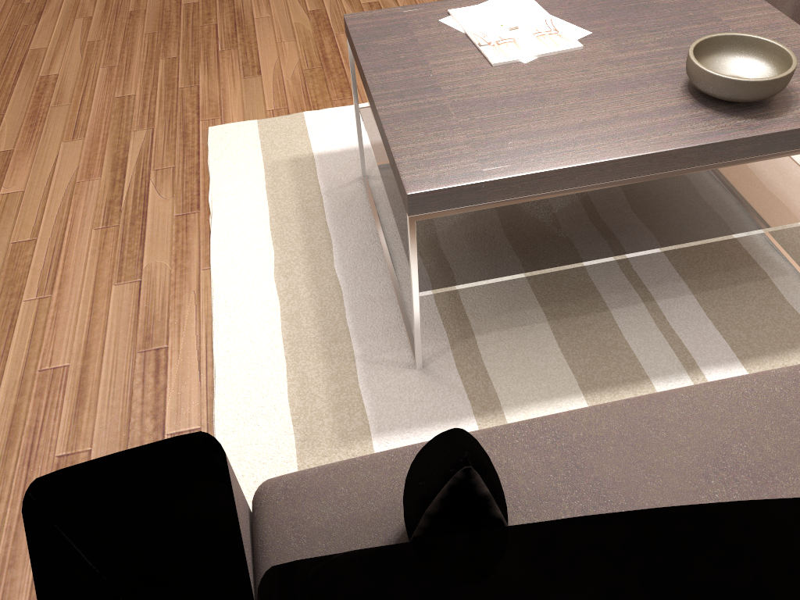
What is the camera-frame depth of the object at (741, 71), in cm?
153.0
